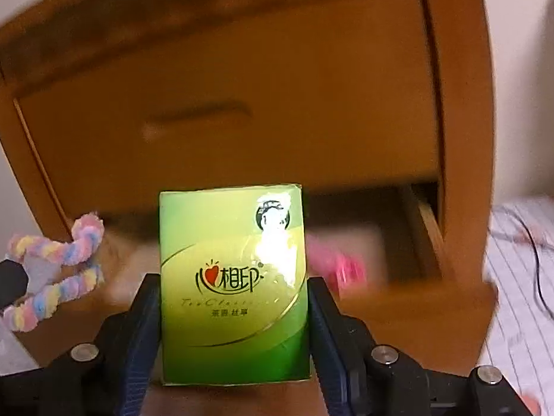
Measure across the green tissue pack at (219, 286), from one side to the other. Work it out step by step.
Real size ≈ 4.2 cm
Edge pixels: (161, 289), (307, 282)
Apparent size = √((307 - 161)² + (289 - 282)²) = 146 px
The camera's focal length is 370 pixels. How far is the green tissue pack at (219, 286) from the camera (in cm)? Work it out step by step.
Depth = focal length · real size / apparent size = 370 · 4.2 / 146 = 10.6 cm
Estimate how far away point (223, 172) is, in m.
0.327
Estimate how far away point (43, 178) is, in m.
0.400
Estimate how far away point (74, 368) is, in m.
0.069
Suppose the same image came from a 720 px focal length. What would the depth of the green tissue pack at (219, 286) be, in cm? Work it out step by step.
Depth = focal length · real size / apparent size = 720 · 4.2 / 146 = 20.7 cm
